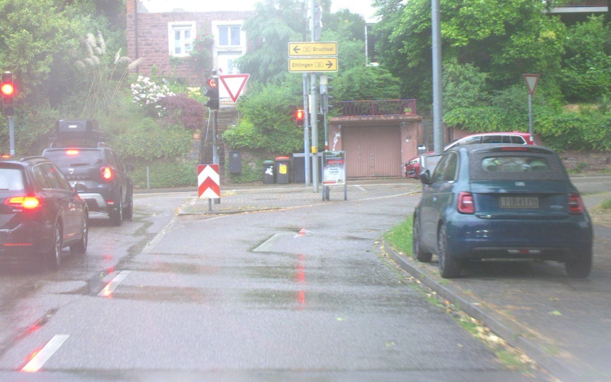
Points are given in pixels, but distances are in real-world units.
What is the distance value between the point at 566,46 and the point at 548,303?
4260cm

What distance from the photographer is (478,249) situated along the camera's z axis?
569 inches

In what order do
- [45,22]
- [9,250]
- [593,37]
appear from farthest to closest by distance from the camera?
1. [593,37]
2. [45,22]
3. [9,250]

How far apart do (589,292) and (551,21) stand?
4036cm

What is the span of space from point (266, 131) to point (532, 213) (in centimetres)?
3747

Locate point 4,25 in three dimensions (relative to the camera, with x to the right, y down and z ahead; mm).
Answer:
(-11885, -6474, 51513)

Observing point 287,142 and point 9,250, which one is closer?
point 9,250

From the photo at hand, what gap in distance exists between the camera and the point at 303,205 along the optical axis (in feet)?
102

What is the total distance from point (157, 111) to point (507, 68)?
568 inches

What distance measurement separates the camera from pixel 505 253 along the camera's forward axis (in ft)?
47.3

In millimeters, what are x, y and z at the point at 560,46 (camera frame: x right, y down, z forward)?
(10315, -5792, 53353)

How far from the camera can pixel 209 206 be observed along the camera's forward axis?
29.8 metres

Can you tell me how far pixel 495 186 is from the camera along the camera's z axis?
14557 mm

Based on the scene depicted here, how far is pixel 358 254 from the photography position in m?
37.7

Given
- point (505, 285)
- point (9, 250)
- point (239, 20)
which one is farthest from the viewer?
point (239, 20)

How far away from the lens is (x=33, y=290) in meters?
15.7

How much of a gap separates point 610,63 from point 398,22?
9.04 metres

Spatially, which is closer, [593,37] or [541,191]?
[541,191]

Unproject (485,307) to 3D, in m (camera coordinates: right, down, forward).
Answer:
(1.65, 1.06, 12.08)

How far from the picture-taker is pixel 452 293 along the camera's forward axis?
14.1 m

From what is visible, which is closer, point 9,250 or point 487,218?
point 487,218

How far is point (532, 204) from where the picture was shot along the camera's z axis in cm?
1450

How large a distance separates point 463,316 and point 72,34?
135ft
